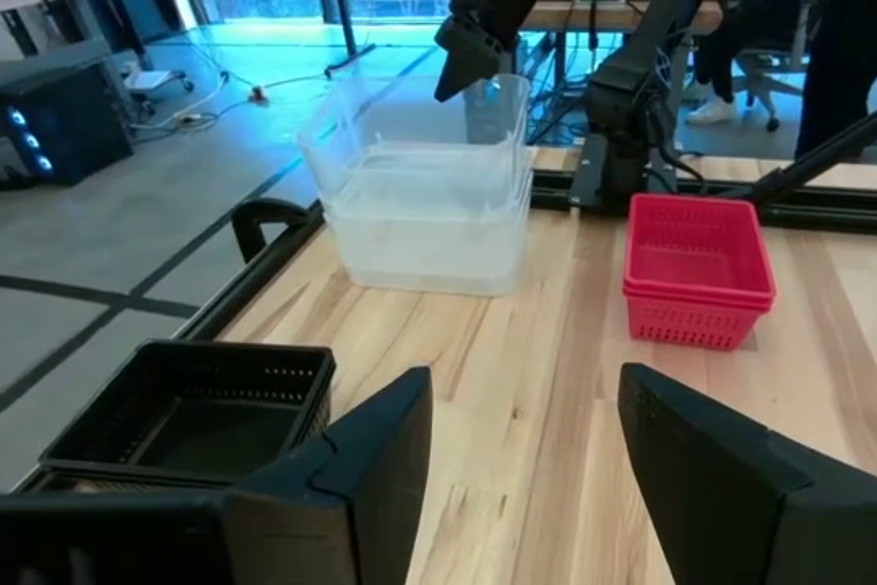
Query: From the tips of the fingers, how far is it to the black basket @ (205, 407) (inches)? Round it.
Result: Around 15 inches, I'd say.
